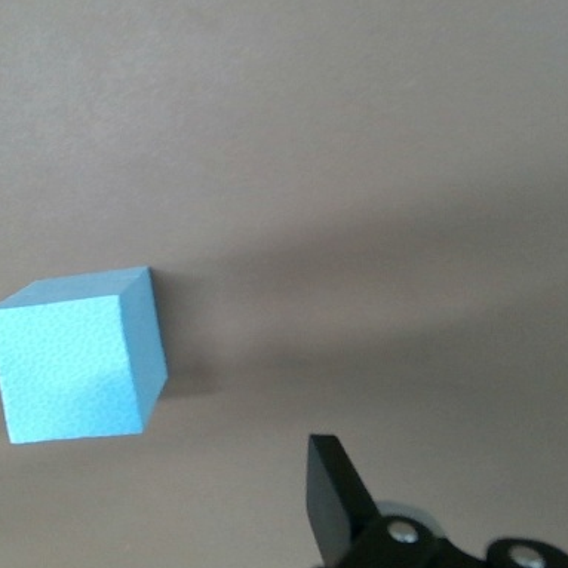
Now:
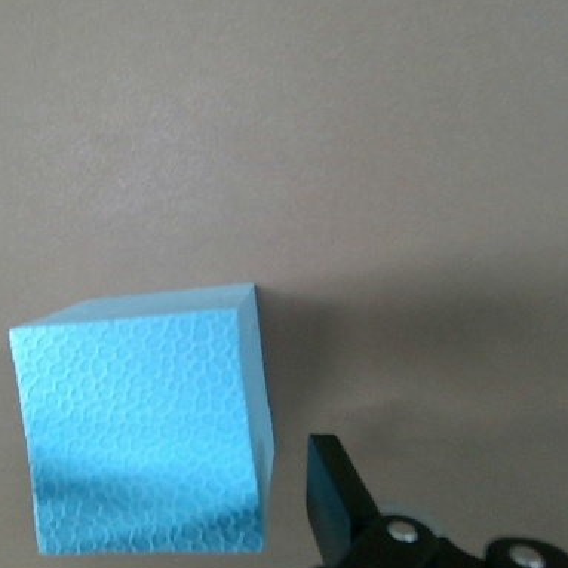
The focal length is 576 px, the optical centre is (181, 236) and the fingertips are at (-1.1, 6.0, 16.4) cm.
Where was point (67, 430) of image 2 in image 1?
[27, 381]
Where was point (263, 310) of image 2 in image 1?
[157, 283]
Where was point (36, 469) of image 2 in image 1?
[7, 406]
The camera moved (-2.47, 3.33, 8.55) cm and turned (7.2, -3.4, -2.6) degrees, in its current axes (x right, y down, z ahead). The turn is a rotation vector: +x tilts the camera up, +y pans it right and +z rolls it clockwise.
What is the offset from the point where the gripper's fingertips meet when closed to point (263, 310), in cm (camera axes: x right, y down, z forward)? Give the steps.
In image 1: (157, 283)
Lens distortion: small
With the camera's turn undone = (157, 283) rotated by (-7.2, 3.4, 2.6) degrees = (187, 357)
Parallax in x = 187 - 263 = -76 px
Pixels from centre = 187 - 181 = 6 px
Depth = (focal length × move right - pixels from centre × move ahead) / parallax = (576 × (-2.47) - 6 × 8.55) / (-76) = (-1422.72 - 51.3) / (-76) = -1474.02 / (-76) = 19.4 cm
Right of the camera = (x - centre x) × depth / focal length = (263 - 181) × 19.4 / 576 = 2.8 cm
Down from the camera = (y - centre y) × depth / focal length = (310 - 236) × 19.4 / 576 = 2.5 cm
Offset = (right, down, depth) - fingertips = (2.8, 2.5, 19.4) - (-1.1, 6.0, 16.4) = (3.9, -3.5, 3.0) cm
Between the fingers? no
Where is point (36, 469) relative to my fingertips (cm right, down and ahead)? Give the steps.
In image 1: (7, 406)
Lens distortion: small
With the camera's turn undone = (7, 406) rotated by (-7.2, 3.4, 2.6) degrees = (27, 477)
Parallax in x = 27 - 36 = -9 px, too small to triangulate
Depth by eye ≈ 14.5 cm
Right of the camera = (x - centre x) × depth / focal length = (36 - 181) × 14.5 / 576 = -3.7 cm
Down from the camera = (y - centre y) × depth / focal length = (469 - 236) × 14.5 / 576 = 5.9 cm
Offset = (right, down, depth) - fingertips = (-3.7, 5.9, 14.5) - (-1.1, 6.0, 16.4) = (-2.6, -0.1, -1.9) cm
Between the fingers? maybe
